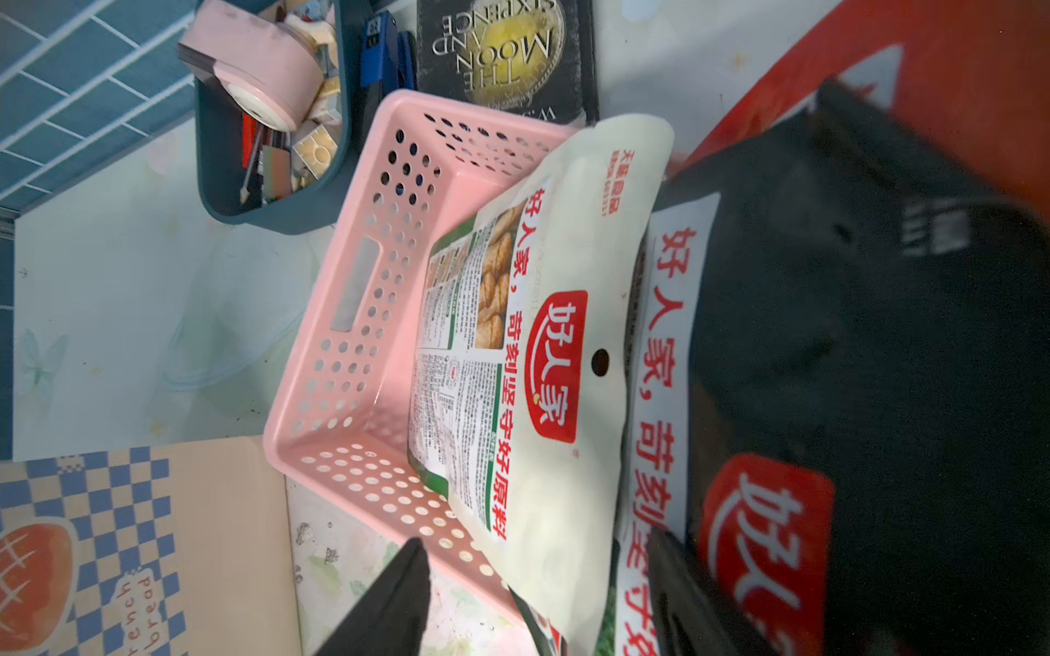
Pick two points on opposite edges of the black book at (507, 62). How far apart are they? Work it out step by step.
Physical span ≈ 15.3 cm
Edge pixels: (416, 62), (593, 62)
Apparent span = 593 - 416 = 177 px
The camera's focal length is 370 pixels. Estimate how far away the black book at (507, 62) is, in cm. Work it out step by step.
Distance = focal length × physical span / apparent span = 370 × 15.3 / 177 = 32.0 cm
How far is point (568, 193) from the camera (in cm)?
13.4
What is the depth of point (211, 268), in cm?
41.0
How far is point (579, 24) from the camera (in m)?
0.29
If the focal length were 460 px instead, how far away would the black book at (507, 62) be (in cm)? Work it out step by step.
Distance = focal length × physical span / apparent span = 460 × 15.3 / 177 = 39.8 cm
